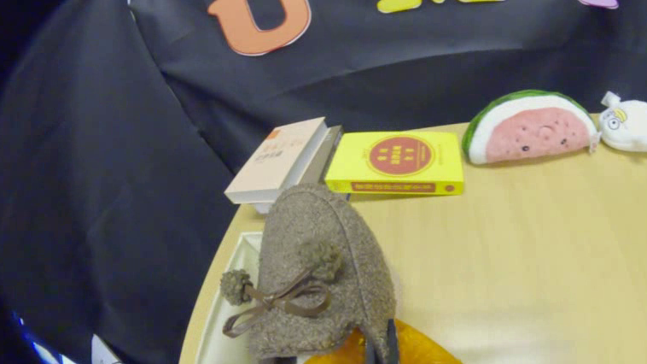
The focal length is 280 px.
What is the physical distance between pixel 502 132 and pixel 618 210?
0.299m

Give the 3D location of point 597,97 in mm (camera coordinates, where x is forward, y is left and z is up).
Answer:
(514, -857, 361)

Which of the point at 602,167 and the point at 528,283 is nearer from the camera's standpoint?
the point at 528,283

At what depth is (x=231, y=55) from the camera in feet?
2.641

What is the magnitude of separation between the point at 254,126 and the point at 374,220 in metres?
0.657

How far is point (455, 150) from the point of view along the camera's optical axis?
525 mm

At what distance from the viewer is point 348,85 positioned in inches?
31.15

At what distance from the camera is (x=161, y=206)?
34.46 inches

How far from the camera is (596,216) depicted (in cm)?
29.5

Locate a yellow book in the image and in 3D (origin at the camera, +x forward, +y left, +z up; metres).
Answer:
(399, 162), at (0.532, -0.148, 0.045)

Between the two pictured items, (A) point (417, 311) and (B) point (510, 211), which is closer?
(A) point (417, 311)

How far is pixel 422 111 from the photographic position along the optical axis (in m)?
0.780

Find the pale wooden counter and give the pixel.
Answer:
(565, 273)

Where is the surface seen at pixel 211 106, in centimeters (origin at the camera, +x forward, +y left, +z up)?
(95.1, 44.3, 32.6)

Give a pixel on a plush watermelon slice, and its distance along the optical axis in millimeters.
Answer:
[529, 128], 413 millimeters

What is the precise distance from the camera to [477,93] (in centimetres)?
68.5

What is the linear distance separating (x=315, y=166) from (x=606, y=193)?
0.617 meters

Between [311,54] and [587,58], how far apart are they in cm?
86.8

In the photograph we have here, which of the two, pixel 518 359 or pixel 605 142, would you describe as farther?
pixel 605 142

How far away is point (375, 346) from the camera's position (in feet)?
0.332

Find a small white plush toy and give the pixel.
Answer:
[633, 125]
